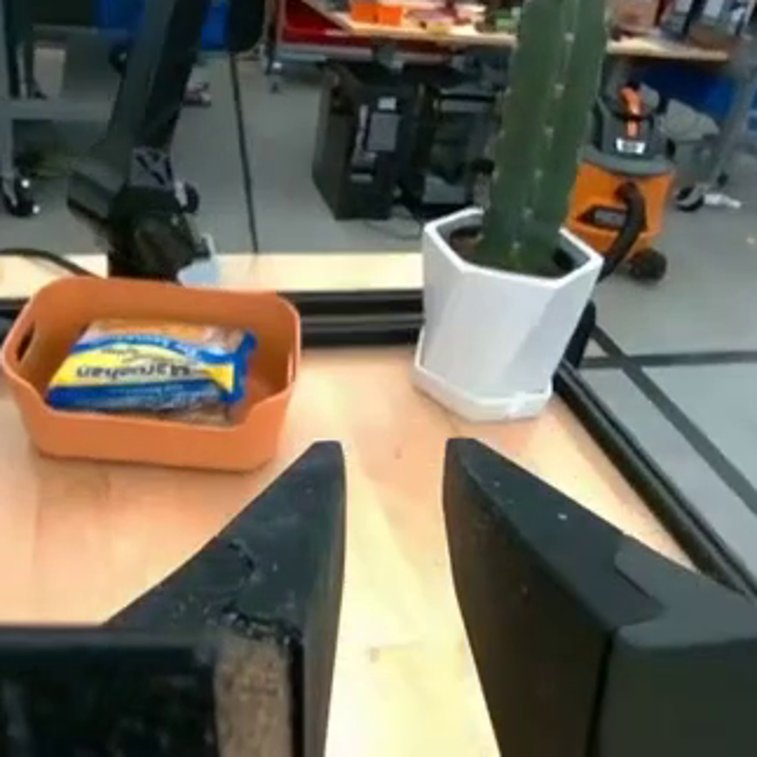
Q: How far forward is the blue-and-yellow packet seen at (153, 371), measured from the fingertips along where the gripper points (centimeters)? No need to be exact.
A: 38
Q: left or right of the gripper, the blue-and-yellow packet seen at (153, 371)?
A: left
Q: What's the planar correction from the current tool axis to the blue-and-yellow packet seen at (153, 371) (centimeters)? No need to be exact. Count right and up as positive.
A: (-12, -15)
